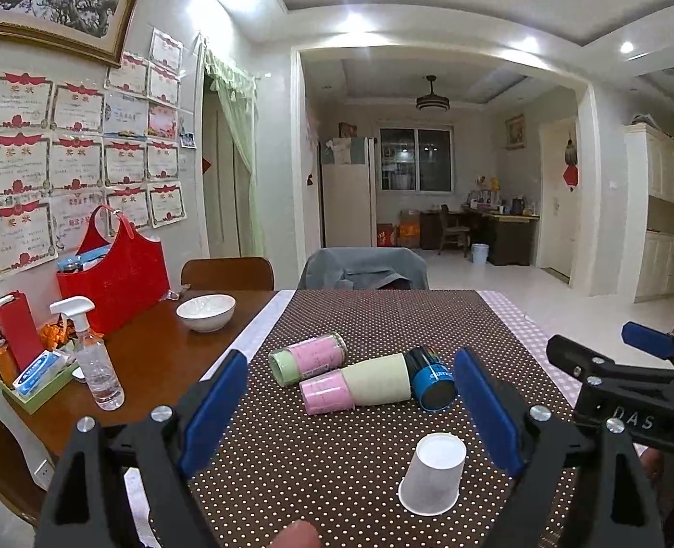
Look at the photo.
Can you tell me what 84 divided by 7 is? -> 84 divided by 7 is 12.
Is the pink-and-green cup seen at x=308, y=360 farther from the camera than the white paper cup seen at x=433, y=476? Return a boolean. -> True
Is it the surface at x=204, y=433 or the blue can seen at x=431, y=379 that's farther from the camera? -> blue can seen at x=431, y=379
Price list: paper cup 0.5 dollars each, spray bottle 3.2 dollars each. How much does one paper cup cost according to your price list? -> One paper cup costs 0.5 dollars.
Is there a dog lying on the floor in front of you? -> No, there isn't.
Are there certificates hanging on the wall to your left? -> Yes, several certificates are hanging on the wall.
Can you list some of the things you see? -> Cups, a bowl, a spray bottle, a red basket, chairs, a fridge and a window.
